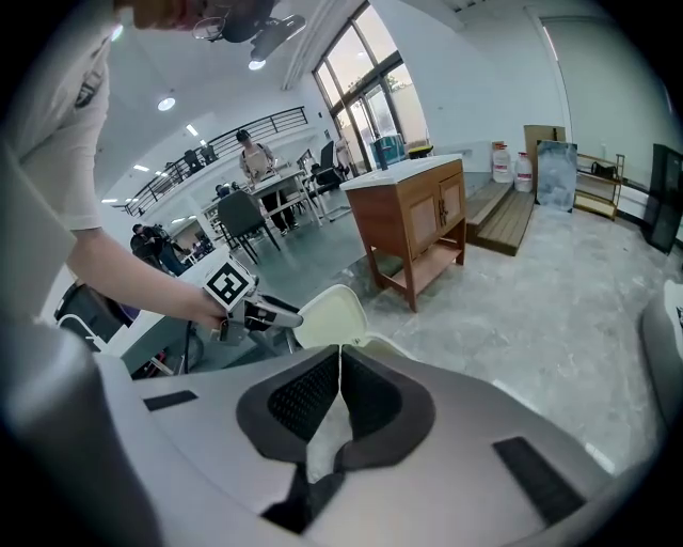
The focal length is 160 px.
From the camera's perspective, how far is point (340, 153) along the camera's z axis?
468.9 centimetres

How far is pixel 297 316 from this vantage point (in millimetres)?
310

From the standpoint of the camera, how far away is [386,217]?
672mm

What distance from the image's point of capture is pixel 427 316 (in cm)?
85.7

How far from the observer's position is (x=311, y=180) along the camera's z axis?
1792 mm

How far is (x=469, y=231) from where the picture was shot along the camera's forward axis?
1124mm

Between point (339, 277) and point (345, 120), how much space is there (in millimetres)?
5581

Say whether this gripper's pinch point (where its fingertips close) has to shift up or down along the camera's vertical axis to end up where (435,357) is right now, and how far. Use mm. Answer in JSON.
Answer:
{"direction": "down", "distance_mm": 367}

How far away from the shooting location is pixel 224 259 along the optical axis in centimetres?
23.0

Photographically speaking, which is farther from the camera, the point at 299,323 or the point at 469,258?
the point at 469,258

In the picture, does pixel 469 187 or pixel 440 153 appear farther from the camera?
pixel 440 153

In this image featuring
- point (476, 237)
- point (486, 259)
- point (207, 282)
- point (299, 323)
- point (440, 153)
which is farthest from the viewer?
point (440, 153)

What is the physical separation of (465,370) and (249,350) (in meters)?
0.945

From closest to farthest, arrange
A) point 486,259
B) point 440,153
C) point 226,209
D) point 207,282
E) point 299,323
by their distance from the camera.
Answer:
point 207,282 < point 299,323 < point 486,259 < point 226,209 < point 440,153

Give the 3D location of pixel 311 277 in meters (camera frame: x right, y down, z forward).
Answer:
(-0.217, 0.045, 1.112)

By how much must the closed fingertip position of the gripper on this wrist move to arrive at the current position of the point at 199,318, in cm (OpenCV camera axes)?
(-24.9, 3.3, 12.1)

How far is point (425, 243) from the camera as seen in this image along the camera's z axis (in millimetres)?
719

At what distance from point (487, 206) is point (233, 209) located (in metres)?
2.436

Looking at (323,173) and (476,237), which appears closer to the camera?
(476,237)

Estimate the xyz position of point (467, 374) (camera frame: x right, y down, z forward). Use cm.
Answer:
(56.0, 46.3, 54.0)

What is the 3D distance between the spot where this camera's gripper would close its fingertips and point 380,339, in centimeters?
40.4

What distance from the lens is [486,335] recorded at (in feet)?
2.035

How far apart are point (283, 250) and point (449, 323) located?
1725mm

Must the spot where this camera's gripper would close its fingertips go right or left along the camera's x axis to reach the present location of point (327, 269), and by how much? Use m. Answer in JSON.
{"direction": "left", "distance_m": 0.098}

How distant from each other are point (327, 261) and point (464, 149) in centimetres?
291.0

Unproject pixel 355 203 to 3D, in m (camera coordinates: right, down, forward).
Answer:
(0.072, -0.355, 0.817)

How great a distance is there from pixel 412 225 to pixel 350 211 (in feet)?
5.379
